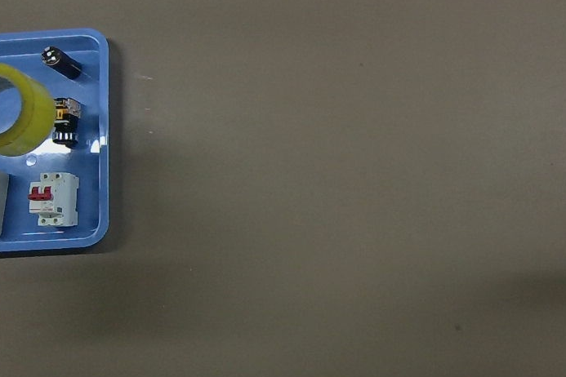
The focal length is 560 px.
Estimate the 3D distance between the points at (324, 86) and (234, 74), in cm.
14.2
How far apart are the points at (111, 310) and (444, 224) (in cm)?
51.5
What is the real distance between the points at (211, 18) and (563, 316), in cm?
71.1
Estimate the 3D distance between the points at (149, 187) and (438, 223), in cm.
44.5
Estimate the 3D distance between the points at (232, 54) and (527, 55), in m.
0.464
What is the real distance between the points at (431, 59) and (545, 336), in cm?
45.6
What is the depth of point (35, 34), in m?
0.854
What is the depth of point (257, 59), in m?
0.880
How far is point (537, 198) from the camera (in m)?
0.851
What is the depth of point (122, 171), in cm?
85.4
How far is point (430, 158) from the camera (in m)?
0.859
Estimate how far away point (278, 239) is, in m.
0.849
